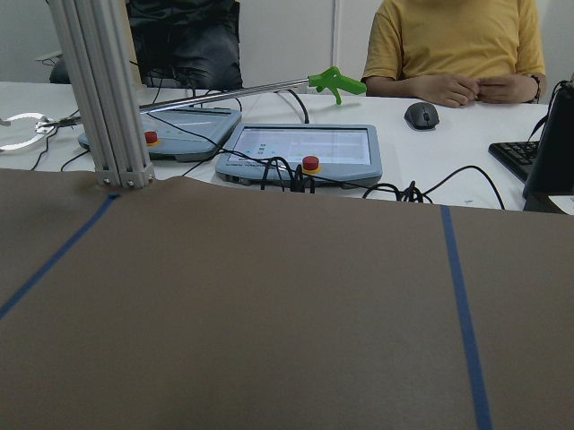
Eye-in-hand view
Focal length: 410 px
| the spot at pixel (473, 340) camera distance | 33.5 centimeters. |
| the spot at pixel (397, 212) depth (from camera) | 48.5 centimeters. |
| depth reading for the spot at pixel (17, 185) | 55.0 centimeters. |
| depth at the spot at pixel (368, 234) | 45.2 centimeters. |
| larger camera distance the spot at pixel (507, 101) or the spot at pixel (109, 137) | The spot at pixel (507, 101). |
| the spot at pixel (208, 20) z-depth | 138.6 centimeters. |
